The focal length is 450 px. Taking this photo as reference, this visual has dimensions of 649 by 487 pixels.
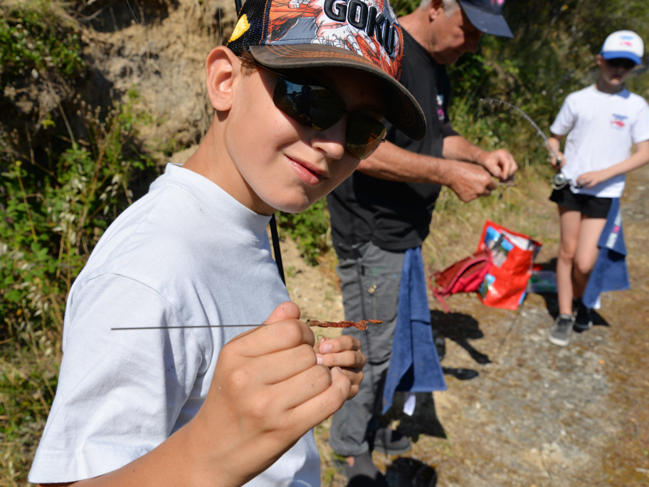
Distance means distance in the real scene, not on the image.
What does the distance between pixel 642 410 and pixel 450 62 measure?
10.2 feet

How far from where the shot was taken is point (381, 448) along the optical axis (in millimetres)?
3095

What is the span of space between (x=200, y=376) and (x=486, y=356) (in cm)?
372

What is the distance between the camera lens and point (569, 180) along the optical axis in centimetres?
414

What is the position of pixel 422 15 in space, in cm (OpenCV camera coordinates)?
(58, -136, 266)

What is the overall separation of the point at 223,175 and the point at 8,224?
112 inches

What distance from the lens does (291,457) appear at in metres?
1.10

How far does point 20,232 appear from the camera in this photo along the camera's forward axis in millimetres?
3151

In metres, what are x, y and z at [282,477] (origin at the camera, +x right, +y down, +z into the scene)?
(-0.10, 0.56, 1.07)

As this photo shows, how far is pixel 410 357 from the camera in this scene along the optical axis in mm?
2748

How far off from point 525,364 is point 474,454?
1.25m

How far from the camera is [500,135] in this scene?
25.0ft

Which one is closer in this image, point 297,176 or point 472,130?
point 297,176

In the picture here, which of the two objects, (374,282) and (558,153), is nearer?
(374,282)

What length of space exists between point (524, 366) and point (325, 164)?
3.66 metres

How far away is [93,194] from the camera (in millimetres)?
3453

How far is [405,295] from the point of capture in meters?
2.69

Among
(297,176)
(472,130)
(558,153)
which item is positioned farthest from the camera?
(472,130)

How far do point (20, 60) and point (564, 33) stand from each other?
10.4m

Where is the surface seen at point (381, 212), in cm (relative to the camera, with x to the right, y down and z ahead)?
(32, -17, 252)

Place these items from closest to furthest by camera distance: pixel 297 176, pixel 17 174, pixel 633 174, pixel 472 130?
1. pixel 297 176
2. pixel 17 174
3. pixel 472 130
4. pixel 633 174

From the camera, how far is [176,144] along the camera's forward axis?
4.60m

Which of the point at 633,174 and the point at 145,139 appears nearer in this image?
the point at 145,139
